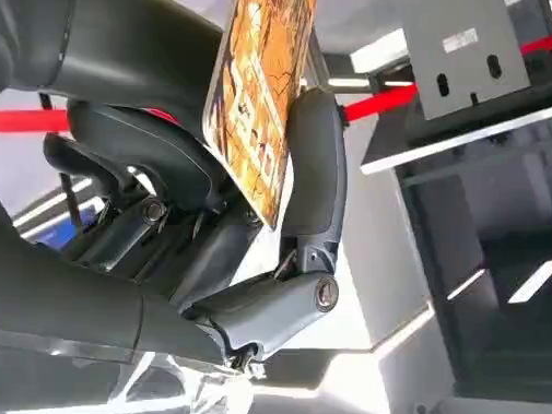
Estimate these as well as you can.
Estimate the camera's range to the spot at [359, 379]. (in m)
About 3.31 m.

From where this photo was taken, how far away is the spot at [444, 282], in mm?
About 4097 mm.

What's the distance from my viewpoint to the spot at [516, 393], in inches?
About 146 in.

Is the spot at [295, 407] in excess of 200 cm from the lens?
Yes.

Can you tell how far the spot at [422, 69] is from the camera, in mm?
About 976 mm.

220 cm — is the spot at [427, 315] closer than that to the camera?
No.

